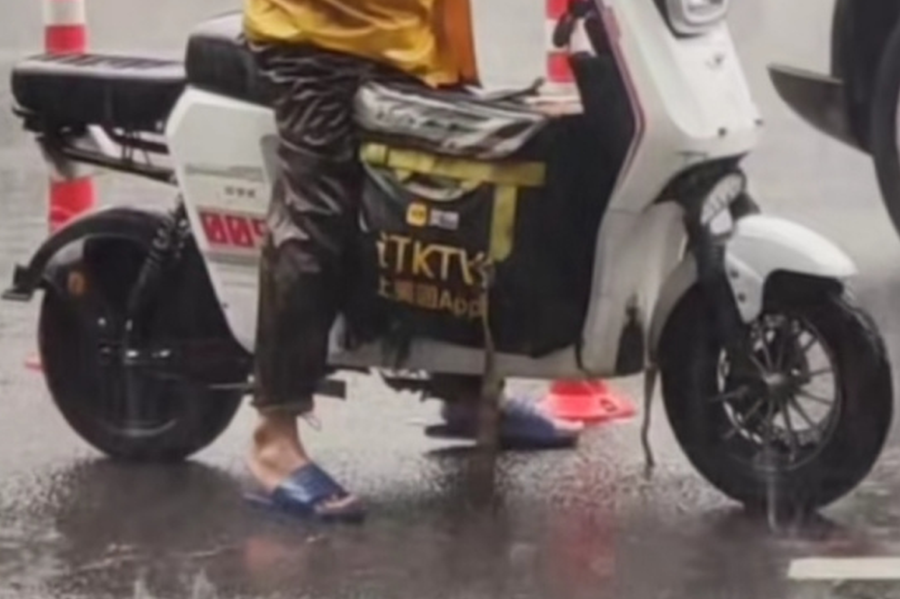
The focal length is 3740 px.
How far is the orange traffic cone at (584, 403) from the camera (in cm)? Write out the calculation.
Edges: (543, 403), (633, 404)
Real size ≈ 18.2 cm
Size in pixels = sqrt((633 - 543)^2 + (404 - 403)^2) = 90 px
Distance from the camera = focal length * real size / size in pixels = 3740 * 18.2 / 90 = 756.3 cm
